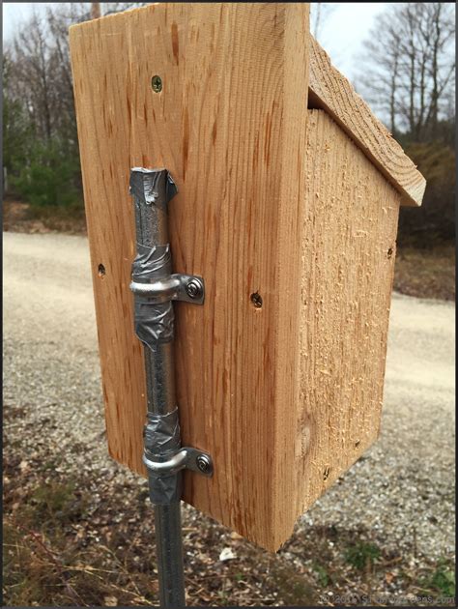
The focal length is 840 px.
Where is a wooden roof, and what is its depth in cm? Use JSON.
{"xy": [362, 125], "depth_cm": 46.1}
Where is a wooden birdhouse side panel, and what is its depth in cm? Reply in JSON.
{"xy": [340, 304], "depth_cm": 48.7}
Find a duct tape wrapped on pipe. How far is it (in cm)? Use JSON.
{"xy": [144, 306], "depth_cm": 42.7}
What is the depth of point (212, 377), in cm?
43.2
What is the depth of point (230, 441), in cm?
43.5
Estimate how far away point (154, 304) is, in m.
0.425
